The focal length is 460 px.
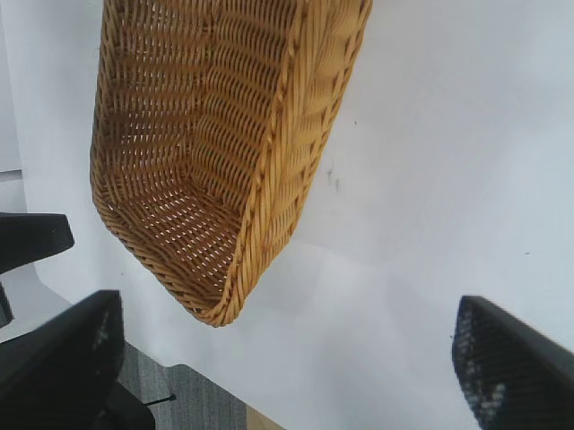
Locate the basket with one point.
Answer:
(270,134)

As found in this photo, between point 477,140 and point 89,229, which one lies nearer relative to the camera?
point 477,140

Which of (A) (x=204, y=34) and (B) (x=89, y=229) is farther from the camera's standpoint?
(B) (x=89, y=229)

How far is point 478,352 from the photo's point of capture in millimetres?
109

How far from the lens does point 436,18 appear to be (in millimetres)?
260

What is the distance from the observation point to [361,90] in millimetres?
296

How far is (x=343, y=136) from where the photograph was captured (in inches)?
12.17

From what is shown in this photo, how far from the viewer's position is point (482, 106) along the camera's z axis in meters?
0.251

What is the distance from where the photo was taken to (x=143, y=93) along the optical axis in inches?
13.60

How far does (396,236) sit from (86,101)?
396 millimetres

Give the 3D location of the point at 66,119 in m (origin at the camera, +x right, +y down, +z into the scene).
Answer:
(-0.266, -0.102, 0.554)

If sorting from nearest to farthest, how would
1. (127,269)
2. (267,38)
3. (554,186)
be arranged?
1. (554,186)
2. (267,38)
3. (127,269)

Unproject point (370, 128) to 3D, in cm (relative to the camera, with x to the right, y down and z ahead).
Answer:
(5.2, -4.9, 29.6)

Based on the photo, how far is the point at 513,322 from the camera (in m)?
0.102

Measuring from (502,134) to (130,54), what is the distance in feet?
0.816

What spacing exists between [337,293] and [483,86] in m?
0.168

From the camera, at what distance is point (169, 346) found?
490 millimetres

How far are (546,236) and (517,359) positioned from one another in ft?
0.563
